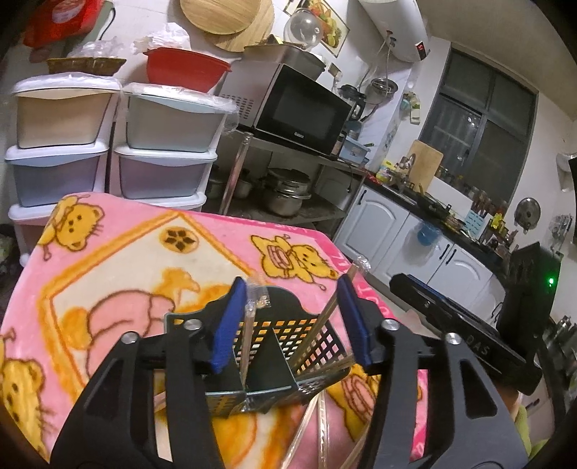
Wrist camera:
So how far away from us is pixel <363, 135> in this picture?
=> 1808 mm.
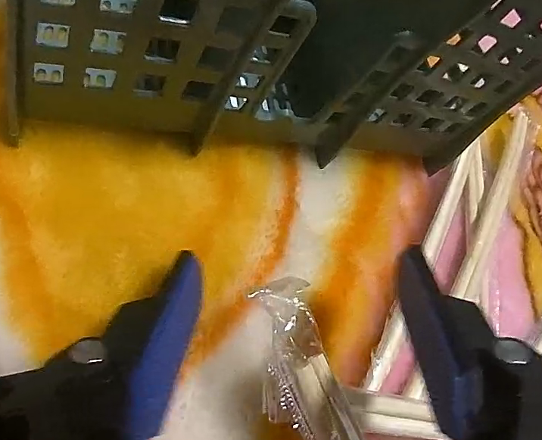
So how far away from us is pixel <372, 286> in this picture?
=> 162 mm.
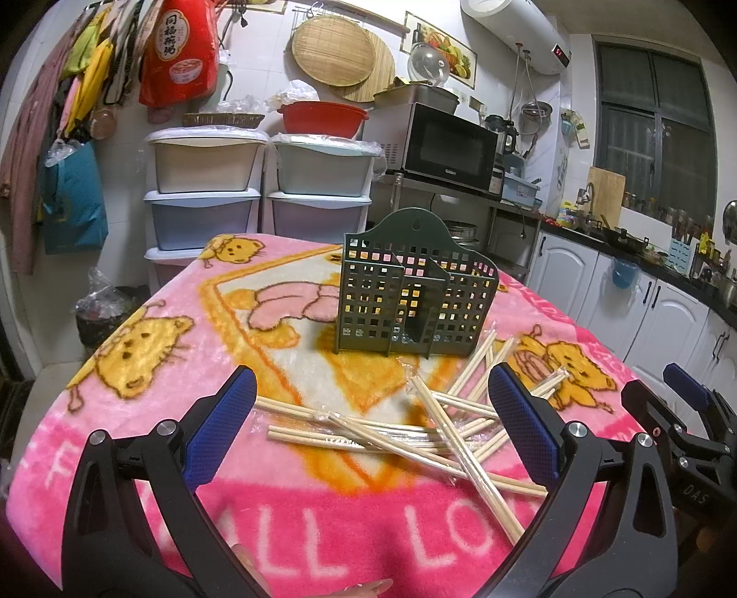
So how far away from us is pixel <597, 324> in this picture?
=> 1277 mm.
